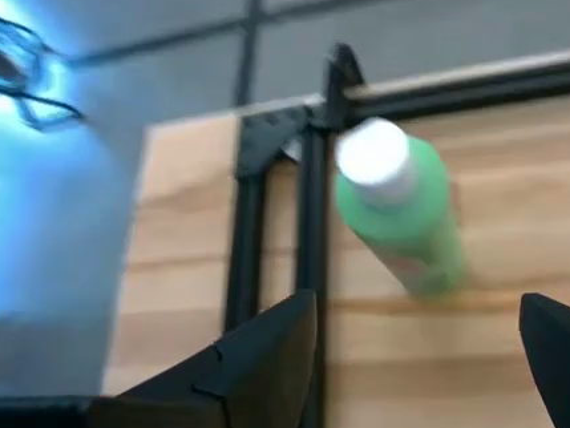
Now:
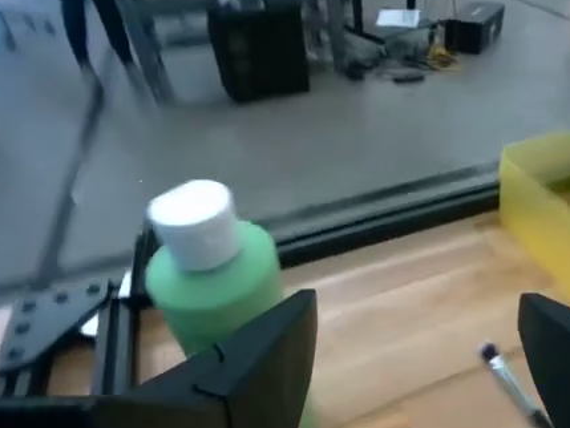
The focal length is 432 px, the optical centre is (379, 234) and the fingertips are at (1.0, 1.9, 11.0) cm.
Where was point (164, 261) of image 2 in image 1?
[347, 187]
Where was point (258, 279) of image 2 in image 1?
[428, 218]
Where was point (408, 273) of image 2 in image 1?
out of view
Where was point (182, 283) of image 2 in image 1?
[364, 211]
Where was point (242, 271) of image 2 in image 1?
[414, 212]
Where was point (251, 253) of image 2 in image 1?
[426, 191]
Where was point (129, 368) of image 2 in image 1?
[321, 192]
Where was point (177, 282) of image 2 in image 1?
[359, 208]
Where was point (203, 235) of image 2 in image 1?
[383, 191]
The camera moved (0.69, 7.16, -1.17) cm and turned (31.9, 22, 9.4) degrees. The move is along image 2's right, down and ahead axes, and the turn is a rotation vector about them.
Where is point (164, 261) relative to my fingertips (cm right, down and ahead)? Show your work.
Match in image 1: (347, 187)
Lens distortion: small
Without the rotation = (347, 187) rotated by (-31.9, -22, -9.4) degrees = (161, 479)
Disparity in y = 479 - 261 = 218 px
Pixels from centre = 479 - 234 = 245 px
Depth = (focal length × move down - pixels from centre × move ahead) / disparity = (432 × 7.16 - 245 × (-1.17)) / 218 = (3093.12 - (-286.65)) / 218 = 3379.77 / 218 = 15.5 cm
Right of the camera = (x - centre x) × depth / focal length = (164 - 379) × 15.5 / 432 = -7.7 cm
Down from the camera = (y - centre y) × depth / focal length = (261 - 234) × 15.5 / 432 = 1.0 cm
Offset = (right, down, depth) - fingertips = (-7.7, 1.0, 15.5) - (1.0, 1.9, 11.0) = (-8.7, -0.9, 4.5) cm
Between the fingers? no
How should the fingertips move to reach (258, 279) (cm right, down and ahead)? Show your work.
Match in image 1: (428, 218)
Lens distortion: small
Without the rotation = (428, 218) rotated by (-31.9, -22, -9.4) degrees = (269, 494)
Disparity in y = 494 - 279 = 215 px
Pixels from centre = 494 - 234 = 260 px
Depth = (focal length × move down - pixels from centre × move ahead) / disparity = (432 × 7.16 - 260 × (-1.17)) / 215 = (3093.12 - (-304.2)) / 215 = 3397.32 / 215 = 15.8 cm
Right of the camera = (x - centre x) × depth / focal length = (258 - 379) × 15.8 / 432 = -4.4 cm
Down from the camera = (y - centre y) × depth / focal length = (279 - 234) × 15.8 / 432 = 1.6 cm
Offset = (right, down, depth) - fingertips = (-4.4, 1.6, 15.8) - (1.0, 1.9, 11.0) = (-5.4, -0.3, 4.8) cm
Between the fingers? no
